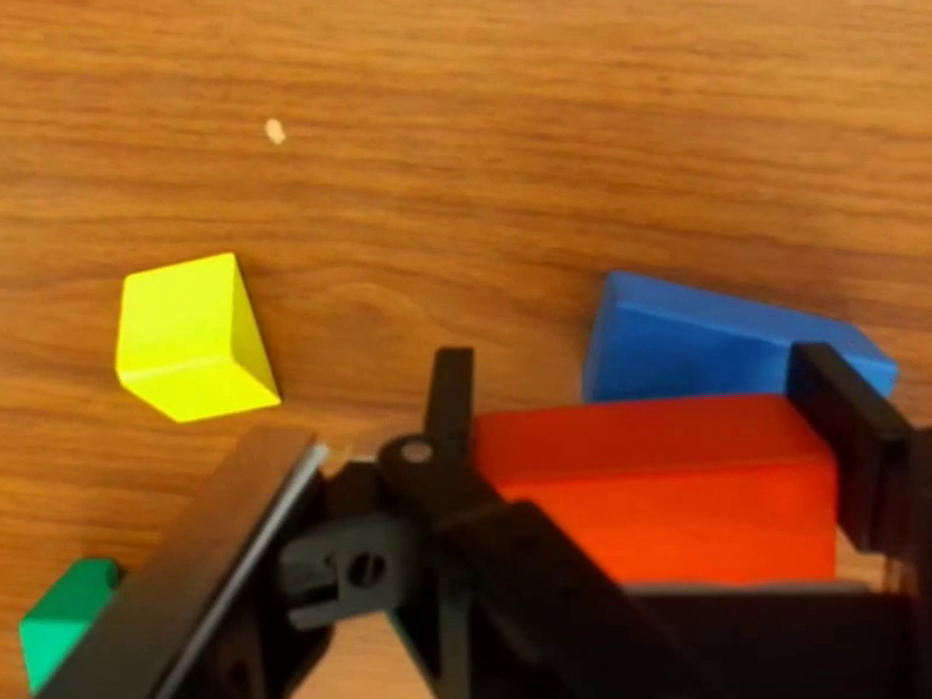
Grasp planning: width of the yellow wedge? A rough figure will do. 3 centimeters
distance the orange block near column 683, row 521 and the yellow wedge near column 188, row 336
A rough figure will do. 12 centimeters
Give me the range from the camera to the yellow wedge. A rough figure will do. 20 centimeters
